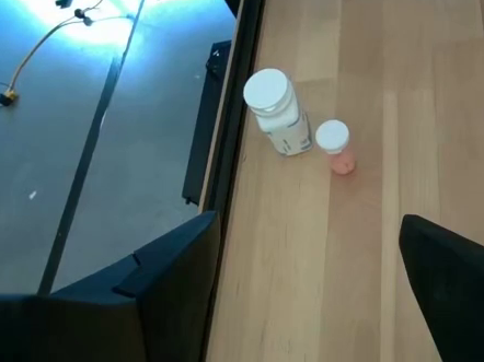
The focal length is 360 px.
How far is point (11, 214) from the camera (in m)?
1.746
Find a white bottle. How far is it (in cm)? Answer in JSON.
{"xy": [269, 93], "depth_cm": 28.9}
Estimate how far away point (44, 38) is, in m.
2.265
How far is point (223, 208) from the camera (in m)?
0.348
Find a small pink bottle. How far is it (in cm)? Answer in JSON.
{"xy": [333, 131], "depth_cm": 28.2}
